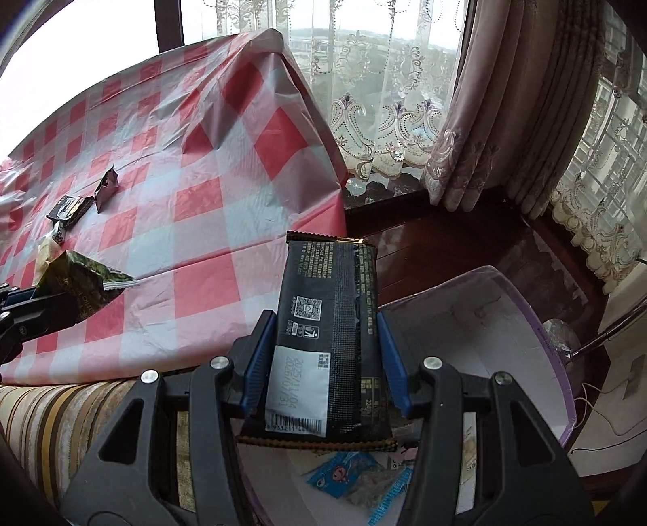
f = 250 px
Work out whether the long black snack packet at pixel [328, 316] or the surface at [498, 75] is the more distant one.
The surface at [498, 75] sits farther back.
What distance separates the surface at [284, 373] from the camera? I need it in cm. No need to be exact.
About 10 centimetres from the camera.
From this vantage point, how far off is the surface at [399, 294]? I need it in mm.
I'd say 934 millimetres.
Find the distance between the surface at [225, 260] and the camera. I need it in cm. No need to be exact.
20 centimetres.
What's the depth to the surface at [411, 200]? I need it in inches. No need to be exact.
44 inches or so.
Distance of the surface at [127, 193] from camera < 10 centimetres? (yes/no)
No.
